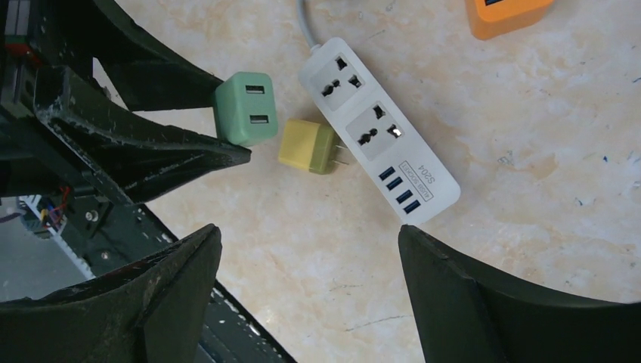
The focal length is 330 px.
From the lens, the green charger is about 191 mm away.
The real-world length of the white power strip located at (417, 184) comes to approximately 159 mm.
Side to side, the width of the white power strip located at (417, 184) is about 47 mm.
